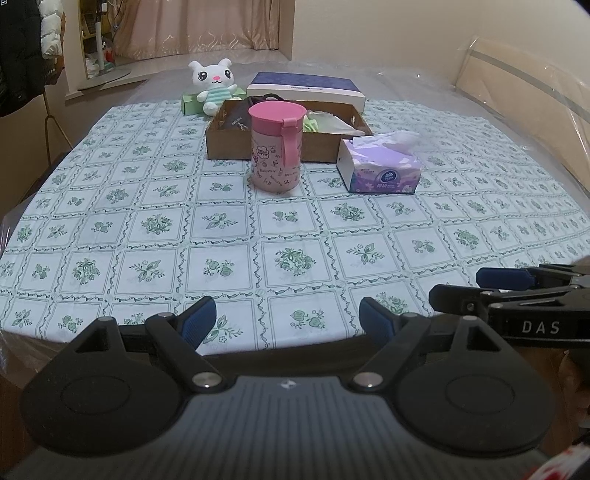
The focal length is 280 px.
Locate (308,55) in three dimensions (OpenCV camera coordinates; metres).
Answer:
(0.117, -1.046, 1.365)

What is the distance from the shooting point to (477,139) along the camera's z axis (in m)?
0.774

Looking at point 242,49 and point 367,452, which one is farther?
point 242,49

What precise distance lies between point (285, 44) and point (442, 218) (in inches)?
65.30

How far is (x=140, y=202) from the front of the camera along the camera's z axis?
1.382 feet

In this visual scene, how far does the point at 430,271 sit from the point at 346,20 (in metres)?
1.558

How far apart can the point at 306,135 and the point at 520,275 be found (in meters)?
0.428

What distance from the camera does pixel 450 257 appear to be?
375 millimetres

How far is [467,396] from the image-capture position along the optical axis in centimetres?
4.5

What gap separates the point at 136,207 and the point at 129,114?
1.689 feet

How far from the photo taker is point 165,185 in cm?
46.2

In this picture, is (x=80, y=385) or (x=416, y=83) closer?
(x=80, y=385)

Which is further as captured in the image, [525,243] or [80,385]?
[525,243]

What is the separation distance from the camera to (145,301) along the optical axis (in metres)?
0.299

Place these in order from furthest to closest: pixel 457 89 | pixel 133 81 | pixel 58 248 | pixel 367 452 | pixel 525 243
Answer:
pixel 457 89, pixel 133 81, pixel 525 243, pixel 58 248, pixel 367 452

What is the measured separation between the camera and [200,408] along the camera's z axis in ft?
0.157

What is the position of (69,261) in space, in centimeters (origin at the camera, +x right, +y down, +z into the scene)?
(-33.2, 4.2, 31.8)

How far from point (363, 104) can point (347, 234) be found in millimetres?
544

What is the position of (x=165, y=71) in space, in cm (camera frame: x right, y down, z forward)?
(-66.0, -86.7, 117.7)

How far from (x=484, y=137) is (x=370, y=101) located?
1.540ft

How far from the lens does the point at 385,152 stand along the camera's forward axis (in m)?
0.453

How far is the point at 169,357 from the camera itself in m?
0.067

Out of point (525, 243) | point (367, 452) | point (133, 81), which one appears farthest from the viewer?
point (133, 81)
